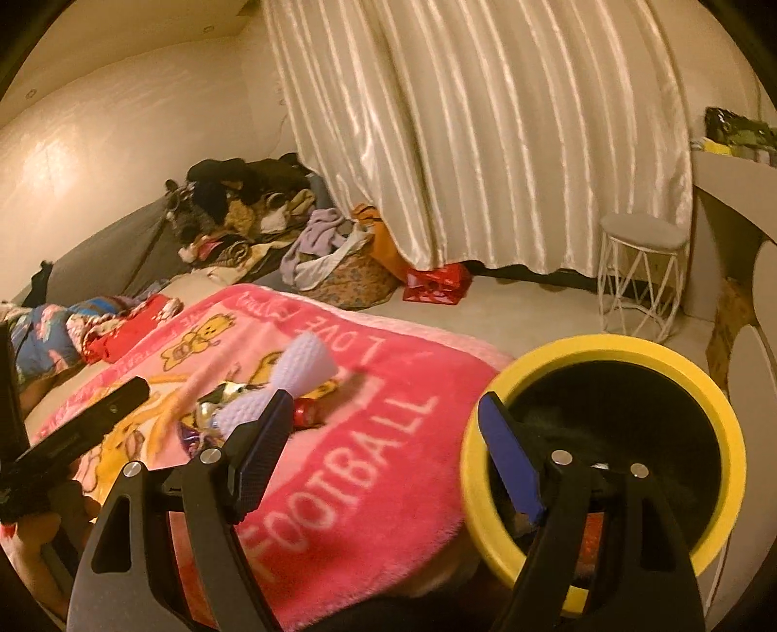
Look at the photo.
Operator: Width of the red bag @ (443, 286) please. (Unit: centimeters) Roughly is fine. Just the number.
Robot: 18
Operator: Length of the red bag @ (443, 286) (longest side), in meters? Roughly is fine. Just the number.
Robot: 0.33
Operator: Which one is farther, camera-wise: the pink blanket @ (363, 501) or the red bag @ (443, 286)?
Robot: red bag
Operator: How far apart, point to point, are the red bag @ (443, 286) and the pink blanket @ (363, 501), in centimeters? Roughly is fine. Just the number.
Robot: 135
